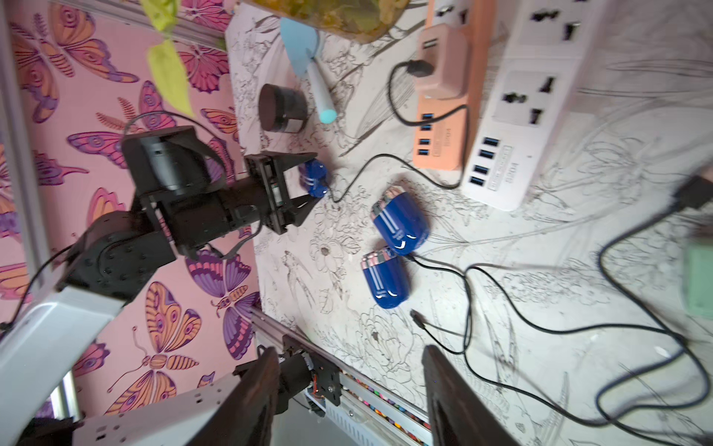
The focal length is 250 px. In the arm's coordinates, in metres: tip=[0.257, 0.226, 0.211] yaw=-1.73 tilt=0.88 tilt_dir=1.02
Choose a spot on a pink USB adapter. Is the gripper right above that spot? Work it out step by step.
Pink USB adapter: pixel (443, 61)
Going straight down, the gripper lands at: (518, 253)
Gap right in the image ≈ -0.040 m
Gap up in the image ≈ 0.140 m
Image right, in the arm's axes = (cos(yaw), sin(yaw)) = (cos(-1.73), sin(-1.73)) = (-0.159, -0.987)
Image up, in the arm's axes = (-sin(yaw), cos(yaw)) = (0.987, -0.159)
Move = gap right × image right + gap up × image up = -0.040 × (-0.159, -0.987) + 0.140 × (0.987, -0.159) = (0.145, 0.017) m
New position = tip + move = (0.257, 0.226) + (0.145, 0.017) = (0.402, 0.243) m
Distance to move = √(0.145² + 0.017²) = 0.146 m
Lined up (within 0.02 m)? 0.146 ≥ 0.02, so no
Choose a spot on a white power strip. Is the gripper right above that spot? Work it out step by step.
White power strip: pixel (520, 128)
Going straight down, the gripper lands at: (518, 253)
Gap right in the image ≈ 0.000 m
Gap up in the image ≈ 0.098 m
Image right, in the arm's axes = (cos(yaw), sin(yaw)) = (cos(-1.73), sin(-1.73)) = (-0.159, -0.987)
Image up, in the arm's axes = (-sin(yaw), cos(yaw)) = (0.987, -0.159)
Move = gap right × image right + gap up × image up = 0.000 × (-0.159, -0.987) + 0.098 × (0.987, -0.159) = (0.097, -0.016) m
New position = tip + move = (0.257, 0.226) + (0.097, -0.016) = (0.354, 0.210) m
Distance to move = √(0.097² + (-0.016)²) = 0.098 m
Lined up (within 0.02 m)? 0.098 ≥ 0.02, so no
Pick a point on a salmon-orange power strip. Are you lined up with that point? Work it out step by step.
Salmon-orange power strip: pixel (447, 128)
Going straight down, the gripper lands at: (518, 253)
Gap right in the image ≈ -0.057 m
Gap up in the image ≈ 0.105 m
Image right, in the arm's axes = (cos(yaw), sin(yaw)) = (cos(-1.73), sin(-1.73)) = (-0.159, -0.987)
Image up, in the arm's axes = (-sin(yaw), cos(yaw)) = (0.987, -0.159)
Move = gap right × image right + gap up × image up = -0.057 × (-0.159, -0.987) + 0.105 × (0.987, -0.159) = (0.113, 0.040) m
New position = tip + move = (0.257, 0.226) + (0.113, 0.040) = (0.370, 0.266) m
Distance to move = √(0.113² + 0.040²) = 0.120 m
Lined up (within 0.02 m)? 0.120 ≥ 0.02, so no
